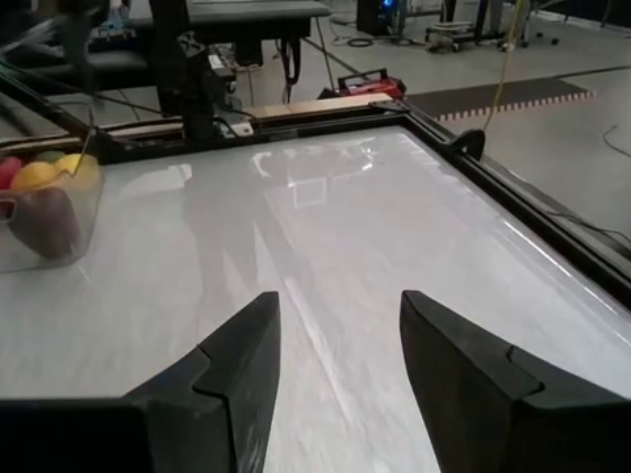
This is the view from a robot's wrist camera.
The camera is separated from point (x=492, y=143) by 3.01 metres.
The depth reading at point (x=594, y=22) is 5.31 metres.
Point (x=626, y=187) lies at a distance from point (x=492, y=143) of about 0.83 metres.
